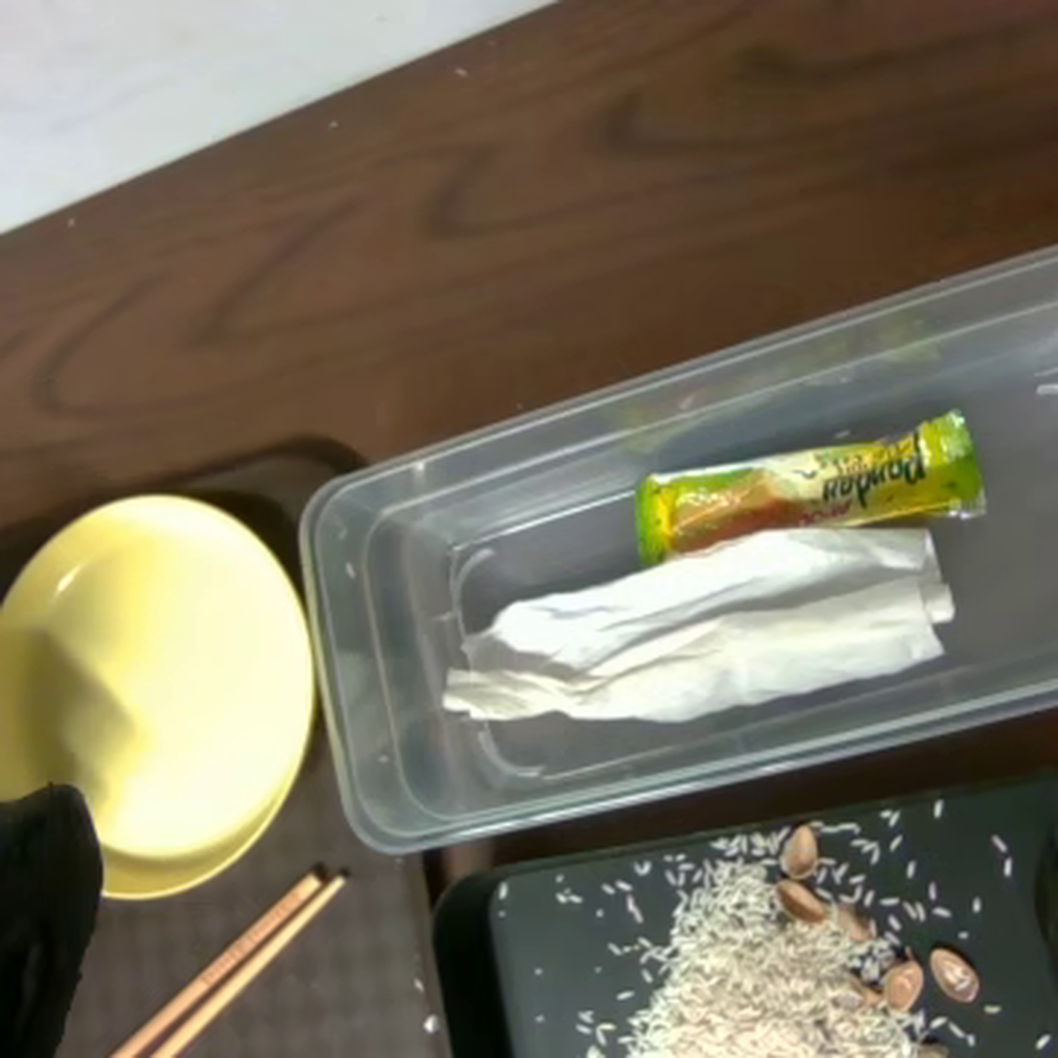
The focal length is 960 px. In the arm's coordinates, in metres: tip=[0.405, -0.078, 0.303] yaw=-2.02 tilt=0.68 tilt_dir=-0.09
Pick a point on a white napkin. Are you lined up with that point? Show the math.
White napkin: at (794, 612)
Going straight down, the gripper lands at: (758, 760)
Offset right in the picture ≈ 0.016 m
Offset up in the picture ≈ 0.055 m
Picture right, in the arm's axes = (cos(yaw), sin(yaw)) = (cos(-2.02), sin(-2.02)) = (-0.434, -0.901)
Picture up, in the arm's axes = (-sin(yaw), cos(yaw)) = (0.901, -0.434)
Move = offset right × picture right + offset up × picture up = 0.016 × (-0.434, -0.901) + 0.055 × (0.901, -0.434) = (0.043, -0.038) m
New position = tip + move = (0.405, -0.078) + (0.043, -0.038) = (0.448, -0.116) m
Distance to move = √(0.043² + (-0.038)²) = 0.057 m
Lined up (within 0.02 m)? 0.057 ≥ 0.02, so no
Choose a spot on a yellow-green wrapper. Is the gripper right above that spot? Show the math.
Yellow-green wrapper: at (906, 474)
Going straight down, the gripper lands at: (758, 760)
Offset right in the picture ≈ 0.059 m
Offset up in the picture ≈ 0.107 m
Picture right, in the arm's axes = (cos(yaw), sin(yaw)) = (cos(-2.02), sin(-2.02)) = (-0.434, -0.901)
Picture up, in the arm's axes = (-sin(yaw), cos(yaw)) = (0.901, -0.434)
Move = offset right × picture right + offset up × picture up = 0.059 × (-0.434, -0.901) + 0.107 × (0.901, -0.434) = (0.071, -0.100) m
New position = tip + move = (0.405, -0.078) + (0.071, -0.100) = (0.476, -0.178) m
Distance to move = √(0.071² + (-0.100)²) = 0.123 m
Lined up (within 0.02 m)? 0.123 ≥ 0.02, so no
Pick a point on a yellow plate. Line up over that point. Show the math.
Yellow plate: at (148, 680)
Going straight down, the gripper lands at: (758, 760)
Offset right in the picture ≈ -0.293 m
Offset up in the picture ≈ 0.031 m
Picture right, in the arm's axes = (cos(yaw), sin(yaw)) = (cos(-2.02), sin(-2.02)) = (-0.434, -0.901)
Picture up, in the arm's axes = (-sin(yaw), cos(yaw)) = (0.901, -0.434)
Move = offset right × picture right + offset up × picture up = -0.293 × (-0.434, -0.901) + 0.031 × (0.901, -0.434) = (0.155, 0.251) m
New position = tip + move = (0.405, -0.078) + (0.155, 0.251) = (0.560, 0.173) m
Distance to move = √(0.155² + 0.251²) = 0.295 m
Already lined up (within 0.02 m)? 0.295 ≥ 0.02, so no
